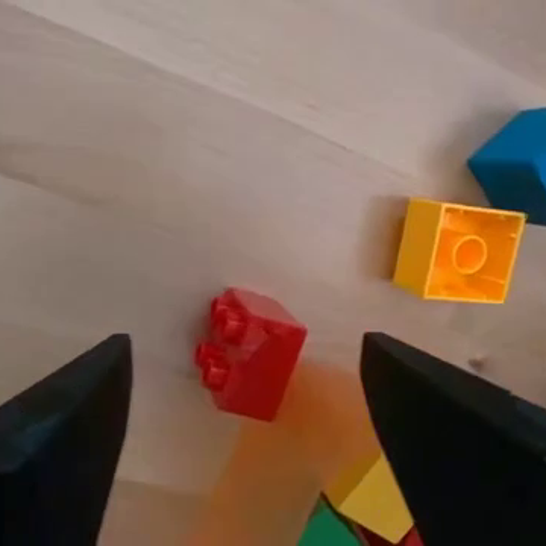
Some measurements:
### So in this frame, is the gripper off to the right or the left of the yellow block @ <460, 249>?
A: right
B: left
B: left

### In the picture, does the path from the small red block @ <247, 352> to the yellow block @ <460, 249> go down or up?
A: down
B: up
B: up

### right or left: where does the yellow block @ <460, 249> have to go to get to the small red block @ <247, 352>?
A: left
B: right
A: left

